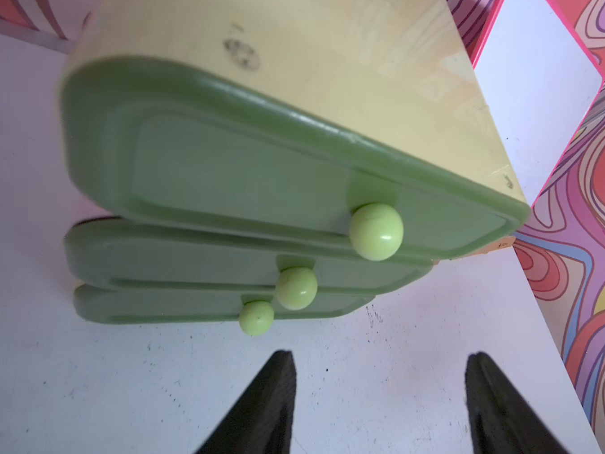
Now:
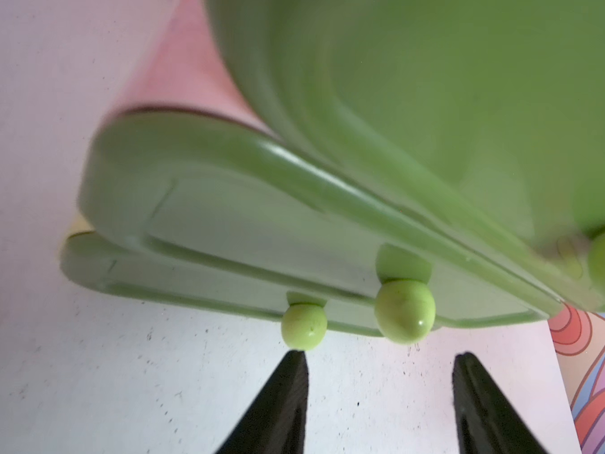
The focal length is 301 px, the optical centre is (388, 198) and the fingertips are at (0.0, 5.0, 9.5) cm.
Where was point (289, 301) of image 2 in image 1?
[243, 301]
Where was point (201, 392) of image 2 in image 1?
[194, 378]
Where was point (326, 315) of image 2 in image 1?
[273, 306]
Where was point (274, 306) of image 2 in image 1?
[235, 309]
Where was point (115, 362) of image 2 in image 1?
[128, 368]
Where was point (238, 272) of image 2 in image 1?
[196, 288]
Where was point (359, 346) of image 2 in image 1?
[323, 326]
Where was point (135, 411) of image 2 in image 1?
[148, 396]
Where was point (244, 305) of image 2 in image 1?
[213, 312]
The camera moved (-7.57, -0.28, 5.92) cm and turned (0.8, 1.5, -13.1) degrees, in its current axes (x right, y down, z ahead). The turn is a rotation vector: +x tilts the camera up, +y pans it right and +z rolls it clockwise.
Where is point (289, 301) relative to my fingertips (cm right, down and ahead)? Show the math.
In image 1: (243, 301)
Lens distortion: small
With the camera's turn undone = (243, 301) rotated by (-0.8, -1.5, 13.1) degrees = (212, 270)
Parallax in x = 212 - 289 = -77 px
Pixels from centre = 212 - 388 = -176 px
Depth = (focal length * move right - pixels from centre * move ahead) / parallax = (301 * (-7.57) - (-176) * 5.92) / (-77) = (-2278.57 - (-1041.92)) / (-77) = -1236.65 / (-77) = 16.1 cm
Right of the camera: about -5.3 cm
Down from the camera: about 5.2 cm
From the fingertips = (right, down, depth) - fingertips = (-5.3, 5.2, 16.1) - (0.0, 5.0, 9.5) = (-5.3, 0.2, 6.6) cm
Between the fingers? no
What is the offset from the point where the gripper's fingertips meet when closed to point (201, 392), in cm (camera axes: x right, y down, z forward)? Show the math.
In image 1: (194, 378)
Lens distortion: small
With the camera's turn undone = (194, 378) rotated by (-0.8, -1.5, 13.1) degrees = (144, 336)
Parallax in x = 144 - 201 = -57 px
Pixels from centre = 144 - 388 = -244 px
Depth = (focal length * move right - pixels from centre * move ahead) / parallax = (301 * (-7.57) - (-244) * 5.92) / (-57) = (-2278.57 - (-1444.48)) / (-57) = -834.09 / (-57) = 14.6 cm
Right of the camera: about -9.1 cm
Down from the camera: about 8.8 cm
From the fingertips = (right, down, depth) - fingertips = (-9.1, 8.8, 14.6) - (0.0, 5.0, 9.5) = (-9.1, 3.8, 5.1) cm
Between the fingers? no
